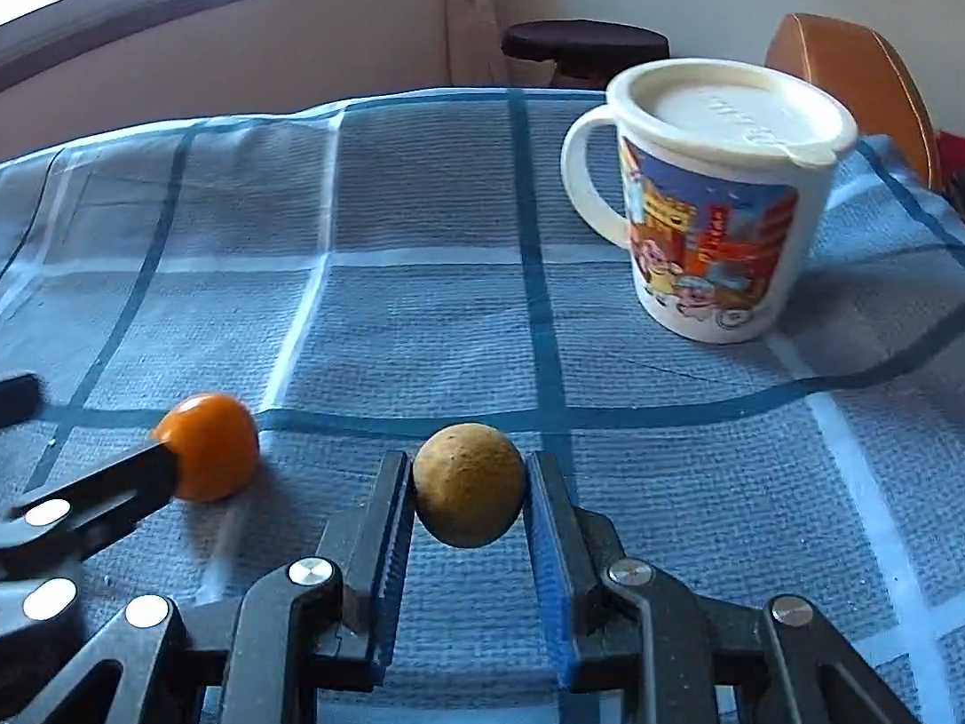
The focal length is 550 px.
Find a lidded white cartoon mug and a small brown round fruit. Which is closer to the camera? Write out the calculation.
Lidded white cartoon mug: pixel (719, 198), depth ≈ 16.3 cm
Small brown round fruit: pixel (469, 482), depth ≈ 10.6 cm
Comparison: 10.6 < 16.3
Answer: small brown round fruit
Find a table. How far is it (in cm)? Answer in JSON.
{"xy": [367, 210], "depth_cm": 27.6}
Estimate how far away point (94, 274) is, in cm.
26.4
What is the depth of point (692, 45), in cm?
186.6
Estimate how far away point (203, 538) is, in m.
0.153
